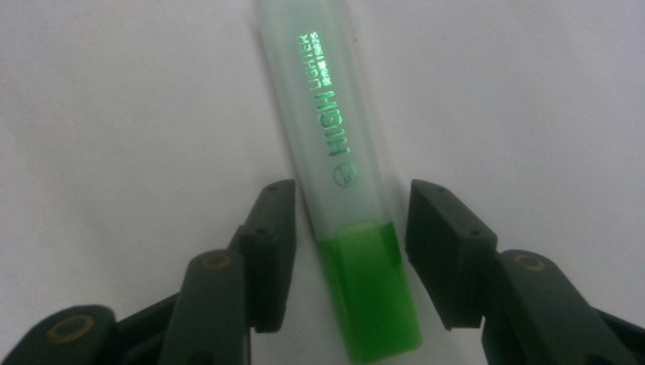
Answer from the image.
Operator: what is distance of the surface at (381, 166) to the camera
Tell me briefly.
Robot: 4.4 inches, roughly.
Operator: What's nearer the camera in this picture, the surface at (78, 90) or the surface at (218, 315)? Tell me briefly.
Robot: The surface at (218, 315), by the look of it.
Operator: Where along the depth axis is the surface at (311, 192), counting from the camera? Tell me briefly.
Robot: 4.0 inches or so.
Operator: If you measured straight from the surface at (341, 324) to the surface at (218, 315) with a ruler, what would you get? Tell me briefly.
Robot: Looks like 2.3 inches.
Operator: Determine the distance from the surface at (381, 166) to the surface at (78, 90). Tell me briefly.
Robot: Roughly 4.0 inches.
Operator: For this image, determine the depth of the surface at (111, 73). Tell me briefly.
Robot: Estimated at 4.3 inches.
